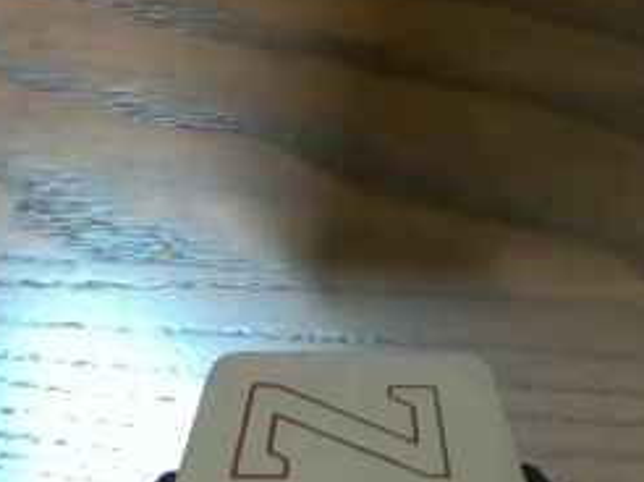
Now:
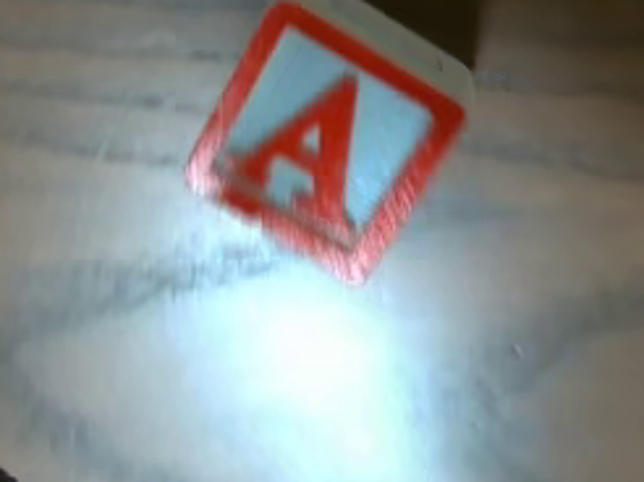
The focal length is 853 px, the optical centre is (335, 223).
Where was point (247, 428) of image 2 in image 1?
out of view
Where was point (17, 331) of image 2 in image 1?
out of view
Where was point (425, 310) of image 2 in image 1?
out of view
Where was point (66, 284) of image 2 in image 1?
out of view
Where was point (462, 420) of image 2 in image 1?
out of view
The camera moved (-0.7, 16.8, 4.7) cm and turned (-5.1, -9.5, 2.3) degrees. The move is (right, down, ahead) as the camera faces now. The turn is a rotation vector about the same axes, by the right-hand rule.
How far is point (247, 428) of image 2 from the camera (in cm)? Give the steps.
Match in image 1: out of view, so can't triangulate
Depth ≈ 16.4 cm
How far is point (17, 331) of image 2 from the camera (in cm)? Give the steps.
Match in image 1: out of view, so can't triangulate
Depth ≈ 16.5 cm
